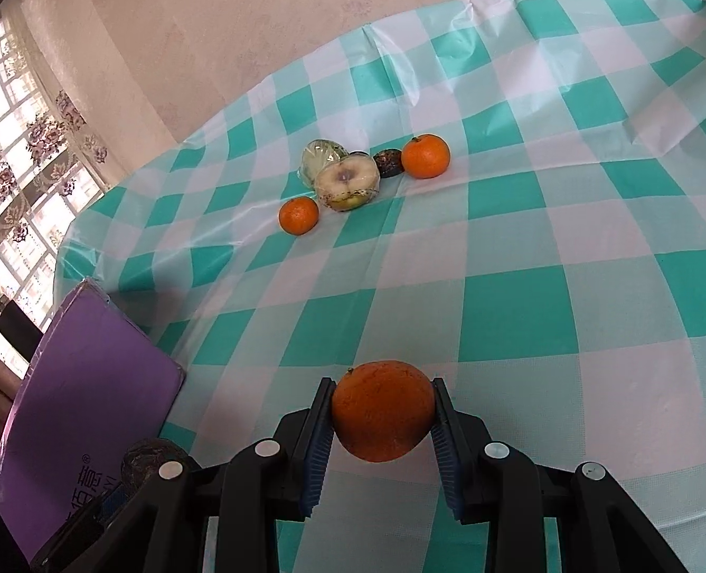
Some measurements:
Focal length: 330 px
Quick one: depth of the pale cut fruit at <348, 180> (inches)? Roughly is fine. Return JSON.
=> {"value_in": 11}
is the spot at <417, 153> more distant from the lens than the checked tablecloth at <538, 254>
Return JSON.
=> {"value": true}
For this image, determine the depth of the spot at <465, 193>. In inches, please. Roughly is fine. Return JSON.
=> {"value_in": 9}
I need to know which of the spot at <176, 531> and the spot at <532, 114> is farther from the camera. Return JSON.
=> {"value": "spot at <532, 114>"}
